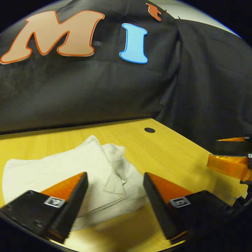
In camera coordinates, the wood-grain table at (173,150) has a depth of 38.7 centimetres.
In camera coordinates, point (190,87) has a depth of 67.5 centimetres.
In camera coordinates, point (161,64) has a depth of 49.2 centimetres.
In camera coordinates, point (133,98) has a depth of 50.3 centimetres.
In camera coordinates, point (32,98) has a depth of 27.4 centimetres.
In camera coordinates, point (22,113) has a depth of 27.2 centimetres.
